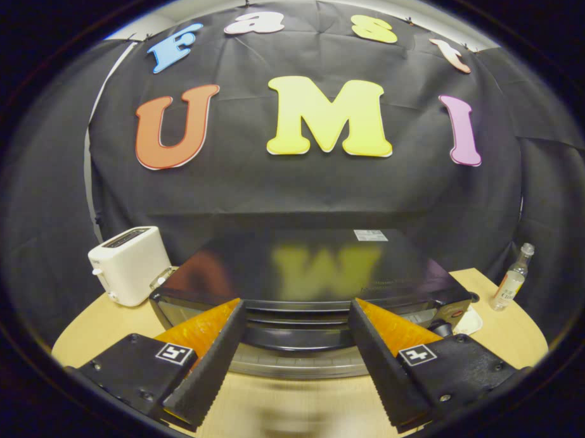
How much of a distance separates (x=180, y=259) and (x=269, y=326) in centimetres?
52.7

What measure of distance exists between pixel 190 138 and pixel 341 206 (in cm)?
48.6

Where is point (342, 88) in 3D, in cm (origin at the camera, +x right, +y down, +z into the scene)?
(14.0, -44.3, 46.3)

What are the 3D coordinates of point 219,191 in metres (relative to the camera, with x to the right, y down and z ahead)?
(-0.197, -0.086, 0.524)

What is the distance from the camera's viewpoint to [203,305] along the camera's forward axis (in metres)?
0.155

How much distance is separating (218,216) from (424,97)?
2.558 feet

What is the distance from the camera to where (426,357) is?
0.050 m

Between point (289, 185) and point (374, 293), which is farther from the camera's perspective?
point (289, 185)

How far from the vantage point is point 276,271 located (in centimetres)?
21.6

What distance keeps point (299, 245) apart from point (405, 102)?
0.596m

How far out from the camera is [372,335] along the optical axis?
3.36 inches

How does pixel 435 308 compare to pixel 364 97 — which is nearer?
pixel 435 308

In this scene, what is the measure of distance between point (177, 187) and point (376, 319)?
593mm

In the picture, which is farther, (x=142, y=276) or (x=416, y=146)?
(x=416, y=146)

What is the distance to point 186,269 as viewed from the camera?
0.218m

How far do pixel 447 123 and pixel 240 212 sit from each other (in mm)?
728

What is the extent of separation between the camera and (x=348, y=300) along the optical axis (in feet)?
0.519

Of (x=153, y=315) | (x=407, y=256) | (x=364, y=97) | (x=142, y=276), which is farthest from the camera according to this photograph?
(x=364, y=97)

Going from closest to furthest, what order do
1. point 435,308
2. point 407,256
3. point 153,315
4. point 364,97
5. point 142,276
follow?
1. point 435,308
2. point 407,256
3. point 153,315
4. point 142,276
5. point 364,97

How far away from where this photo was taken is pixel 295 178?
1.703ft

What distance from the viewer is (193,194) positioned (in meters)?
0.523

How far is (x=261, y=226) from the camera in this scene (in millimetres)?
537

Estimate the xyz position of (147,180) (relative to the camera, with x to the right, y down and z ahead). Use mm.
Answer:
(-458, -142, 509)
